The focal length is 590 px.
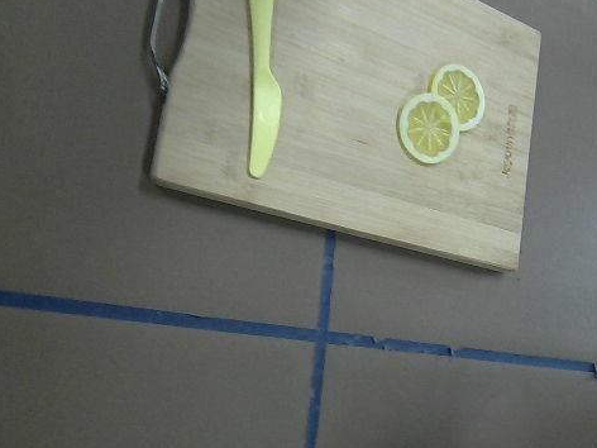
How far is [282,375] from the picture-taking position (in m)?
0.45

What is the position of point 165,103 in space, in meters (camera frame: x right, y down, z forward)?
(-0.094, -0.086, 0.430)

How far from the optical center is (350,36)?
488 millimetres

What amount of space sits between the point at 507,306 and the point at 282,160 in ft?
0.85

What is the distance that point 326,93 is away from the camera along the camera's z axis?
0.47 m

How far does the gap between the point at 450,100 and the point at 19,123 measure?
0.34 meters

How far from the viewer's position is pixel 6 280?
388mm

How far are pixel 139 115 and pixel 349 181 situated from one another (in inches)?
6.49

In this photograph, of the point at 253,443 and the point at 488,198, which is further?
the point at 488,198

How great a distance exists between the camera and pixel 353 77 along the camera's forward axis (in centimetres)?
48.5

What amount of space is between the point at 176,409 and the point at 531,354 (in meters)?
0.34

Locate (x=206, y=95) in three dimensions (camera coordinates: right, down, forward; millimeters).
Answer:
(-66, -93, 436)

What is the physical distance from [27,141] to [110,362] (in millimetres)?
157

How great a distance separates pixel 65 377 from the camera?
1.291 feet

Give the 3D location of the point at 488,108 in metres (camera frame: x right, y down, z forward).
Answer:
(0.176, -0.107, 0.538)

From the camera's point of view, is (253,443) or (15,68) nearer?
(15,68)

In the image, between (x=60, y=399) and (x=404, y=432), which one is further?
(x=404, y=432)

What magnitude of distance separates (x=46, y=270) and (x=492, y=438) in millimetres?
398

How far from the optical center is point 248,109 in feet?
1.47

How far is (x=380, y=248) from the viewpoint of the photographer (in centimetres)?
49.5

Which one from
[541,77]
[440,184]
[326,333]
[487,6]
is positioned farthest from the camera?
[541,77]

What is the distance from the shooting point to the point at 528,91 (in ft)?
1.84

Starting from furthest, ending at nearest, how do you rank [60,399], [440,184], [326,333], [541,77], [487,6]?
[541,77]
[487,6]
[440,184]
[326,333]
[60,399]
